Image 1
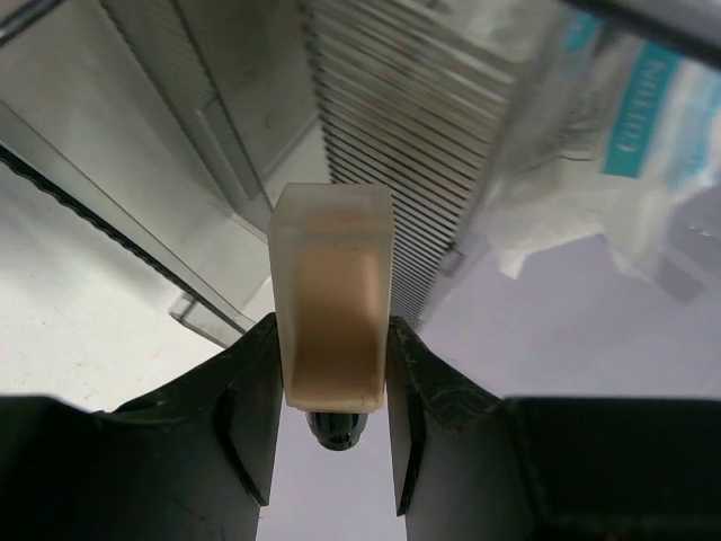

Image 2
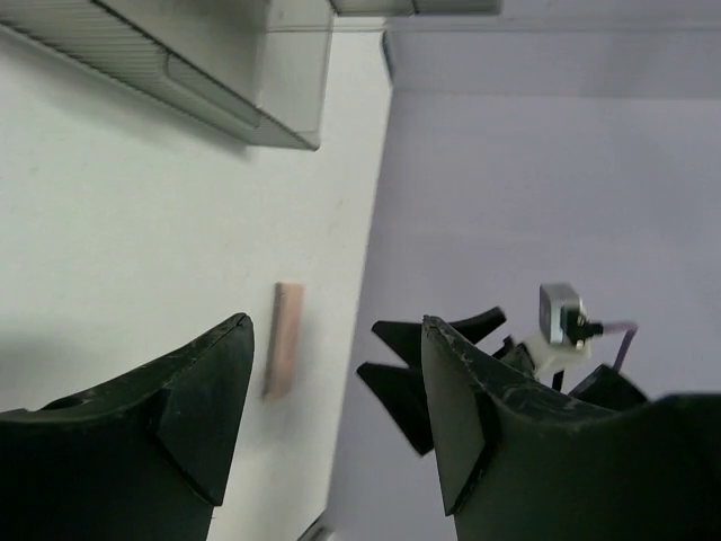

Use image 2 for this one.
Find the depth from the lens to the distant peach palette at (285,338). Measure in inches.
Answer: Close to 15.5 inches.
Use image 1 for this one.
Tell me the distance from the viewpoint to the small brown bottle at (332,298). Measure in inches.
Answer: Maybe 4.8 inches.
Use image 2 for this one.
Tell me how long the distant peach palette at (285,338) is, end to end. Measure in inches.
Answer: I make the distant peach palette at (285,338) about 4.1 inches.
